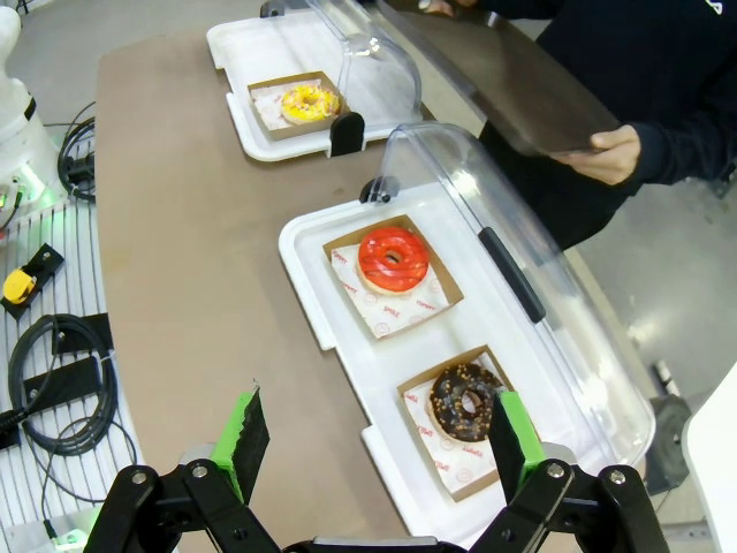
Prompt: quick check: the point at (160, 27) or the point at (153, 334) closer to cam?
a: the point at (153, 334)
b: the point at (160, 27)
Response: a

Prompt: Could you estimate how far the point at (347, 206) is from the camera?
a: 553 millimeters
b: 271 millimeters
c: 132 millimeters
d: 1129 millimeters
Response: a

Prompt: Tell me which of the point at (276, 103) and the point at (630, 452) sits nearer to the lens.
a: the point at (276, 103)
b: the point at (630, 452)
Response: b

